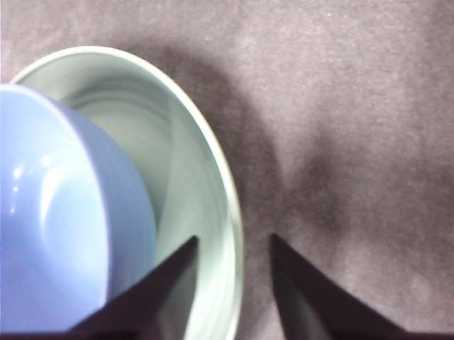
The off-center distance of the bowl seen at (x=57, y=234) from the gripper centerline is 97 mm left.
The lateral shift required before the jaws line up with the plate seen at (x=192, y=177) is 20 mm left.
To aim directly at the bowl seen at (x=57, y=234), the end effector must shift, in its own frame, down.
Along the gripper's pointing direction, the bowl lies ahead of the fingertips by 49 mm.
